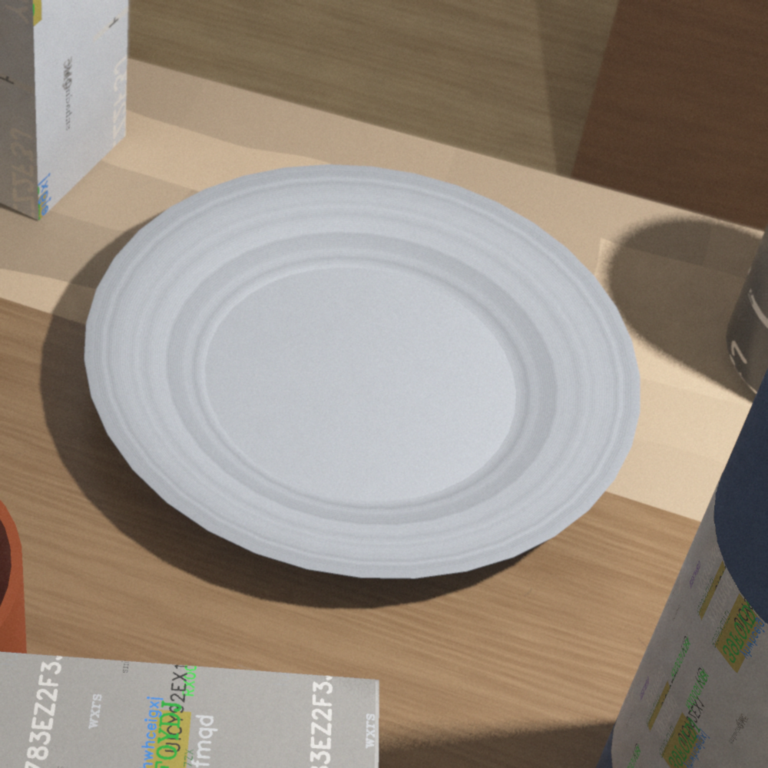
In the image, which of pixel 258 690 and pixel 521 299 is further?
pixel 521 299

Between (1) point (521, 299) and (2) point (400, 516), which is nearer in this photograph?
(2) point (400, 516)

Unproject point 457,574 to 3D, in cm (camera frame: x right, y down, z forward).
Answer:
(2.6, 6.6, 60.6)

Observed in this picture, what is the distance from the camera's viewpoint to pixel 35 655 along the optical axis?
13.61 inches

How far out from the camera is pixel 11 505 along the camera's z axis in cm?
60.2

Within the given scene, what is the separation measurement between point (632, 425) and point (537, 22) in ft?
5.307

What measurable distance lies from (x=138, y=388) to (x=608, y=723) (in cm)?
20.3

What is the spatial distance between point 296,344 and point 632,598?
0.526 feet

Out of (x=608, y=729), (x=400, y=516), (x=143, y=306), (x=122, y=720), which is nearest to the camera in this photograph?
(x=122, y=720)

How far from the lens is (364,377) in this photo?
657 mm

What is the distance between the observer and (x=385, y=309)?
2.239 ft

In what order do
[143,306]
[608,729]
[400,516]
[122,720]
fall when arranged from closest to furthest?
[122,720] → [608,729] → [400,516] → [143,306]

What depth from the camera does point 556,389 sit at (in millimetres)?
658

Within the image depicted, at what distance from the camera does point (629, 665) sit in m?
0.590

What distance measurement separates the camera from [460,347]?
26.53 inches

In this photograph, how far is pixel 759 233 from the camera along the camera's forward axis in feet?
2.460

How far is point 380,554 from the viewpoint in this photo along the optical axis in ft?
1.928

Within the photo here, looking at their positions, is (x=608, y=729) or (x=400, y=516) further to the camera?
(x=400, y=516)

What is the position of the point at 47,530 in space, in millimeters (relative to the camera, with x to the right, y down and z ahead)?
(-116, 50, 597)

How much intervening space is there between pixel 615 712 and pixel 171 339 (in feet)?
0.700

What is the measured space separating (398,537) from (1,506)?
16.2cm

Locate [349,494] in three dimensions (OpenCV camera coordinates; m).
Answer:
(-0.012, 0.039, 0.619)

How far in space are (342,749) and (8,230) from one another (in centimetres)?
40.3
